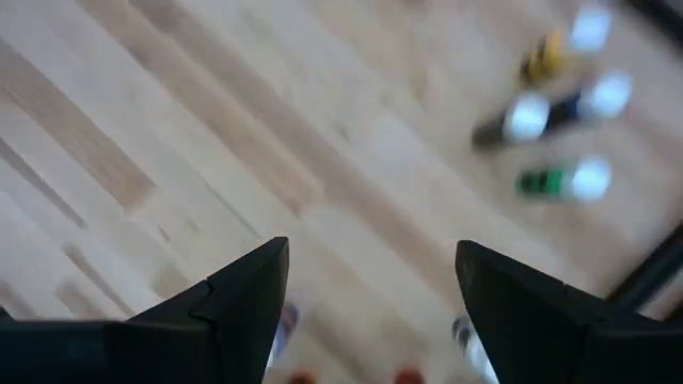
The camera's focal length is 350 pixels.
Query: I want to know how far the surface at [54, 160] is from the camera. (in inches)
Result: 15.9 in
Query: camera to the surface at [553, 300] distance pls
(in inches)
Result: 2.6 in
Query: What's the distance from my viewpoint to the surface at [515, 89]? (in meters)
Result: 0.370 m
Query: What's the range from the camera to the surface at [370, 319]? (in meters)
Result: 0.377 m
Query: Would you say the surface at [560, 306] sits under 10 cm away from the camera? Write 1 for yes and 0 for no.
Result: 1
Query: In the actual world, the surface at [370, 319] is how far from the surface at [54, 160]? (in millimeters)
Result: 409 mm
